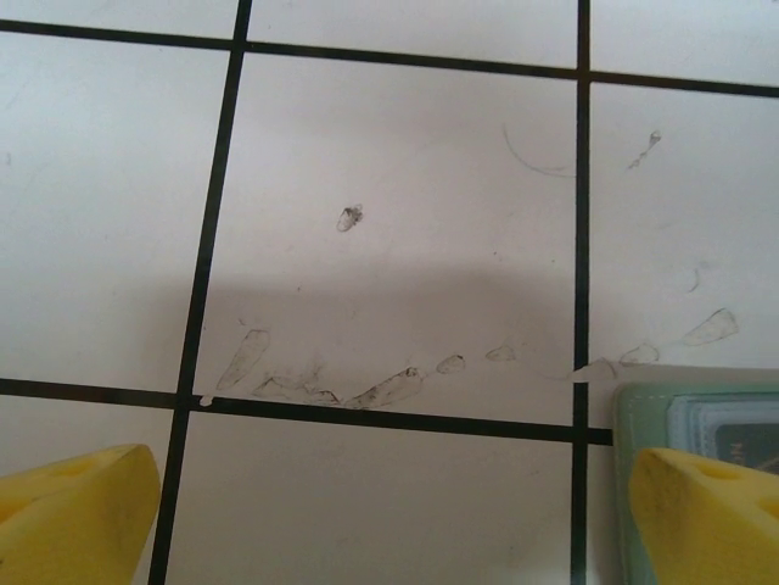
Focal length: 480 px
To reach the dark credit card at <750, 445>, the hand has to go right.
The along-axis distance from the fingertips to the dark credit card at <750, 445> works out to 0.02 m.
